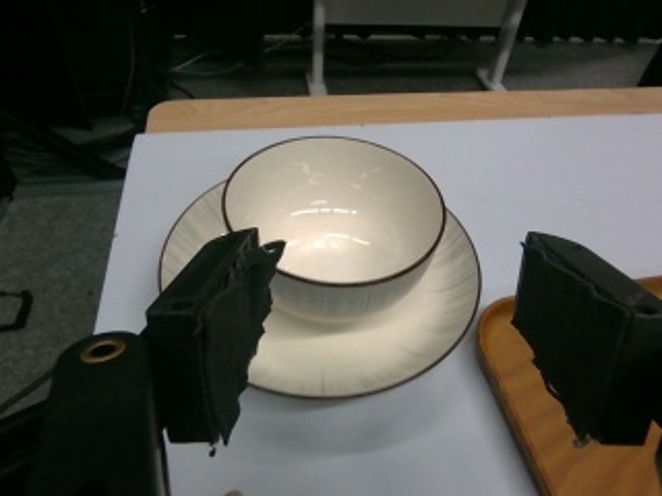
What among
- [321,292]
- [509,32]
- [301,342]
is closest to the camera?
[321,292]

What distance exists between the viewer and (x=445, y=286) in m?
0.27

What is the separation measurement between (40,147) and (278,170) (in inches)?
52.19

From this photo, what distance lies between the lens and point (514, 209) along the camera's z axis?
1.128ft

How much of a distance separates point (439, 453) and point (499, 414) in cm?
4.0

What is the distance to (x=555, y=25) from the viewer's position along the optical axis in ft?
7.14

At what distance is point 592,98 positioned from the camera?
1.751 ft

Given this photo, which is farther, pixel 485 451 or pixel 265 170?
pixel 265 170

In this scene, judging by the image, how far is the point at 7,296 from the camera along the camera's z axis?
103.3 centimetres

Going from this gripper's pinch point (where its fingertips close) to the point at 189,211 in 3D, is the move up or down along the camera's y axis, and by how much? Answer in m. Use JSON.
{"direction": "up", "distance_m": 0.030}

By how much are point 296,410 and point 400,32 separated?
215.3cm

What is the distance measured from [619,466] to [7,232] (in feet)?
4.49

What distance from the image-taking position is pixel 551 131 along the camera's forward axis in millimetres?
433

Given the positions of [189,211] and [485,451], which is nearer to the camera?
[485,451]

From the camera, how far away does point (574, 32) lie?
7.257ft

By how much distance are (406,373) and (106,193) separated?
1.29 meters

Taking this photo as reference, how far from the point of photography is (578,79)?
197.8 centimetres

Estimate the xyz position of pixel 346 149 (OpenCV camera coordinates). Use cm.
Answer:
(1.0, -6.0, 27.3)

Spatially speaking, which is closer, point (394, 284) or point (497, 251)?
point (394, 284)

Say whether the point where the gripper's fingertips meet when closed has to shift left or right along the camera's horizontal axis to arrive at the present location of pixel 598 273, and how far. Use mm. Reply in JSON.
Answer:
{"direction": "right", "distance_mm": 34}

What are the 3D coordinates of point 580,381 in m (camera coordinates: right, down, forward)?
(0.044, 0.024, 0.077)

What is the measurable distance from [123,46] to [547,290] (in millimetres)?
1411

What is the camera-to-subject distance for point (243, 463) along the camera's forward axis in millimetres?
207

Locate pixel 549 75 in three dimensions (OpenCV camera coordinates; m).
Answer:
(0.986, -0.781, 1.980)

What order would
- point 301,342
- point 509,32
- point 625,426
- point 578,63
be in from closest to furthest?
point 625,426 < point 301,342 < point 509,32 < point 578,63

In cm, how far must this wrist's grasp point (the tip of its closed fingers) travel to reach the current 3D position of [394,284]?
9.0

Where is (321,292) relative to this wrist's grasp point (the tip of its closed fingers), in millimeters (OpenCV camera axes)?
(-18, 12, 83)
